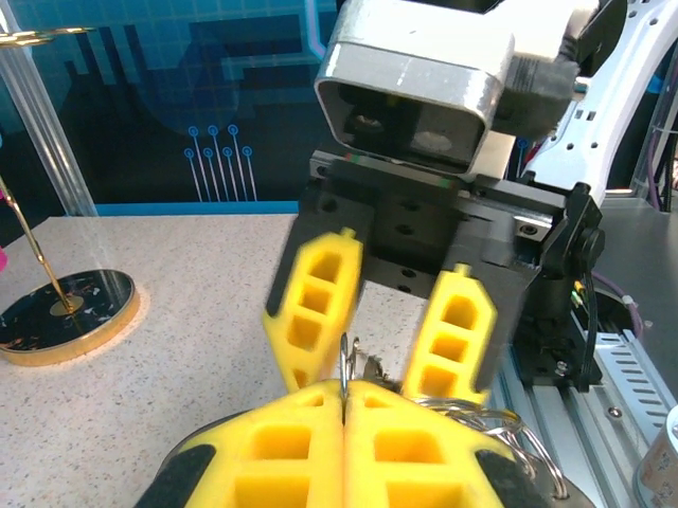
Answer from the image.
which of pixel <557, 337> and pixel <560, 433> does the camera see from farther away pixel <557, 337>
which of pixel <640, 407> and pixel <415, 451> does the camera see from farther away pixel <640, 407>
which of pixel <608, 35> and pixel <76, 158> does the camera see from farther away pixel <76, 158>
what depth is pixel <185, 242> at
(in mm) Digits only. 644
Find the distance between pixel <185, 242> and pixel <608, 35>. (in mm) Digits only. 584
